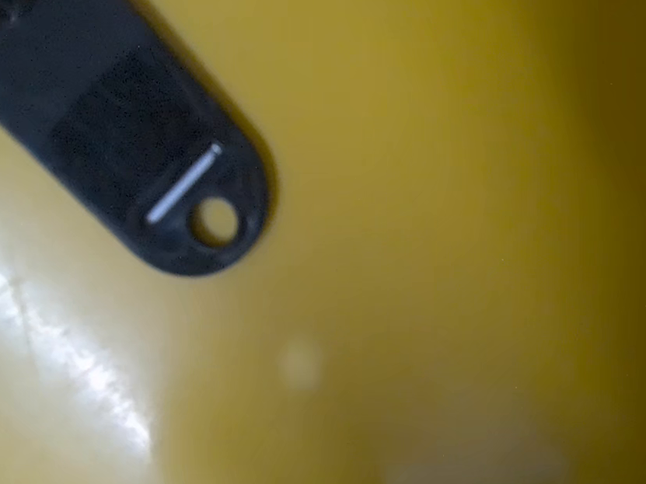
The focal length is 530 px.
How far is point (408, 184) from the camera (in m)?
0.08
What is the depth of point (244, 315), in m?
0.08
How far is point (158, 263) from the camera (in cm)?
7.5
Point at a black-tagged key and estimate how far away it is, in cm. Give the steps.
Location: (42, 39)
Edge pixels: (31, 152), (154, 29)
Span in pixels = √((154 - 31)² + (152 - 29)²) = 174 px
Actual span ≈ 2.2 cm
Distance = focal length · actual span / span in pixels = 530 · 2.2 / 174 = 6.7 cm
